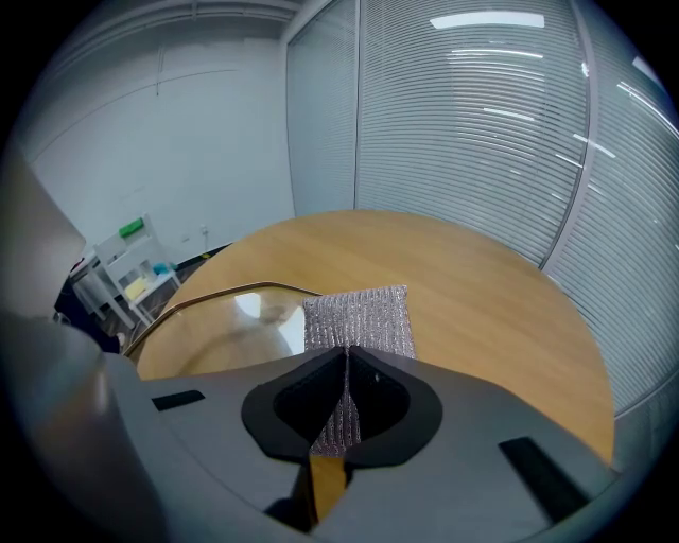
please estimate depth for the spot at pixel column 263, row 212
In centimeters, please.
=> Roughly 174.1cm.
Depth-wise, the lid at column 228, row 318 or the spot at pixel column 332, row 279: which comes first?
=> It's the lid at column 228, row 318.
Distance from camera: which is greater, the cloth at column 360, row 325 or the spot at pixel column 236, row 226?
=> The spot at pixel column 236, row 226.
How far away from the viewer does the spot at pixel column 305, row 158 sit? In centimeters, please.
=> Close to 128.9cm.
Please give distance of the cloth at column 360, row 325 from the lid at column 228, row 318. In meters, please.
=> roughly 0.205m
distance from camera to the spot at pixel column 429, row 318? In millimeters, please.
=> Depth: 215mm.
